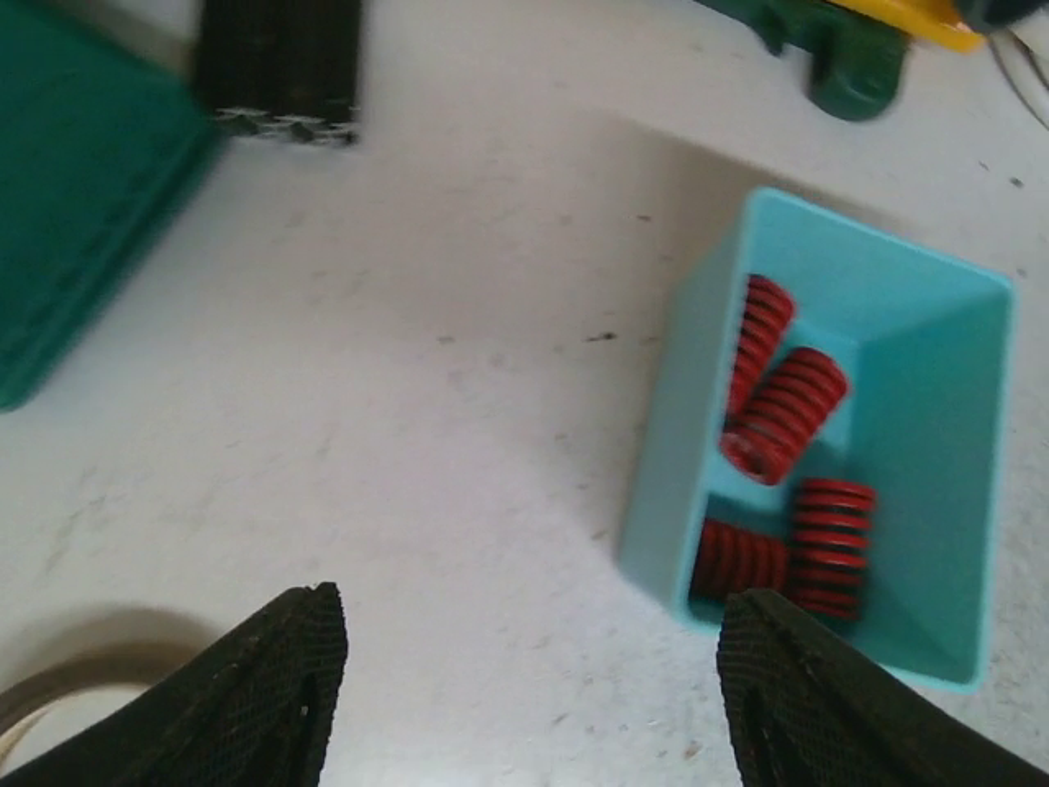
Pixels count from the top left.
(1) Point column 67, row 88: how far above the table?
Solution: 4.6 cm.
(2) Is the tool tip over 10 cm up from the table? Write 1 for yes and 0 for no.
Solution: 1.
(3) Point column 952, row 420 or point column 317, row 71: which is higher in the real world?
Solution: Point column 952, row 420.
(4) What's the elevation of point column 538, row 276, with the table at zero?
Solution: 0.0 cm.
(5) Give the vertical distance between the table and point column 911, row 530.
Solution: 4.3 cm.
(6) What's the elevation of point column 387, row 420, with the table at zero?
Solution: 0.0 cm.
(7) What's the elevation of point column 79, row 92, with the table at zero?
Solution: 4.6 cm.
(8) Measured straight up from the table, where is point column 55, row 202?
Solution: 4.3 cm.
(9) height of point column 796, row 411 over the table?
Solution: 3.2 cm.
